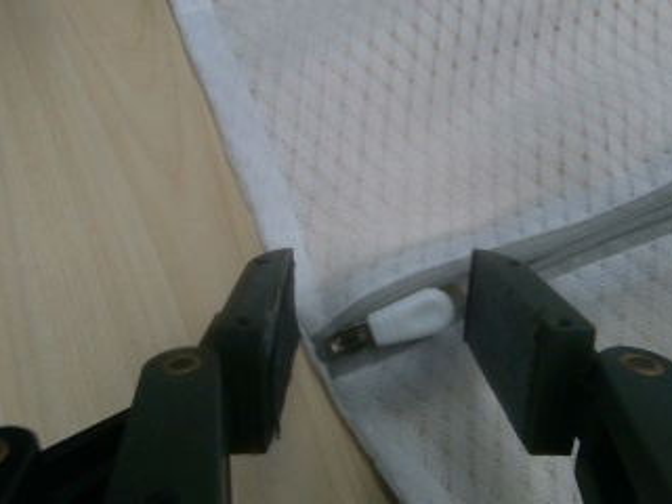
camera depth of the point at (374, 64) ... 13.6 centimeters
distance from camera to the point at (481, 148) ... 13.0 centimeters
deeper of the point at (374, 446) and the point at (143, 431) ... the point at (374, 446)
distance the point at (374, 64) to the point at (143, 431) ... 11.8 centimeters
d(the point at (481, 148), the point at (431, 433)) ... 7.9 centimeters
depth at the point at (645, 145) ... 12.8 centimeters
